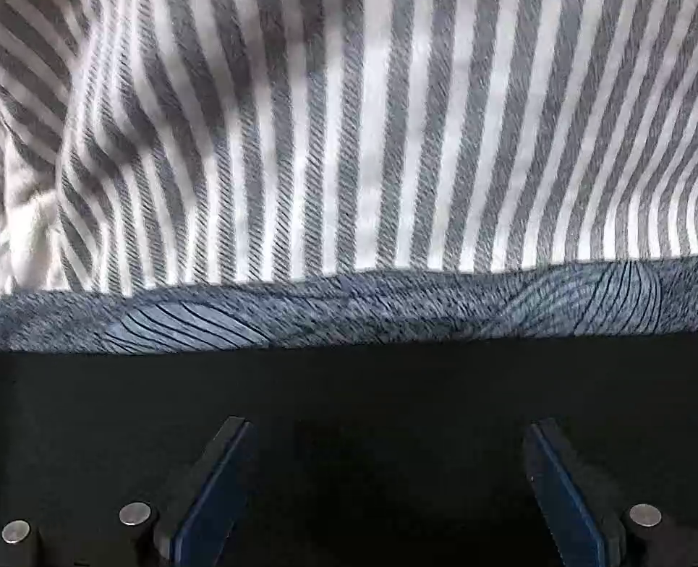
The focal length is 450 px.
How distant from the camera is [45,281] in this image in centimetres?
20.8

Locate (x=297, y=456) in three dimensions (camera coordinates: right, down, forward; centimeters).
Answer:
(-2.2, 7.1, 17.6)

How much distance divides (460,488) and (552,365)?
65mm

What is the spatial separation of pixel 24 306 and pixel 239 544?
0.177 m

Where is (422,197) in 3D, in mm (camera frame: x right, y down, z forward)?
(30, -36, 182)

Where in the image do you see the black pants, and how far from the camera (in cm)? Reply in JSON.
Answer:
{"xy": [24, 435], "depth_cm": 19.3}

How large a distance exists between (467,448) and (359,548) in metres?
0.061

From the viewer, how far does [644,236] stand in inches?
7.20

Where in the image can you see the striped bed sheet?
[387,67]

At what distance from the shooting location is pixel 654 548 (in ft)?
0.184

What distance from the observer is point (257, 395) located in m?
0.186

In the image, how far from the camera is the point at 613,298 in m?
0.179

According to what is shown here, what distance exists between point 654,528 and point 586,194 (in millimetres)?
156

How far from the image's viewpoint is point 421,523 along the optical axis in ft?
0.526

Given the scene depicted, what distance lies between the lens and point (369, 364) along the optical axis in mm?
184

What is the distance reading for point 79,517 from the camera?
176 mm

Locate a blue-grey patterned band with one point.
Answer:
(387, 305)
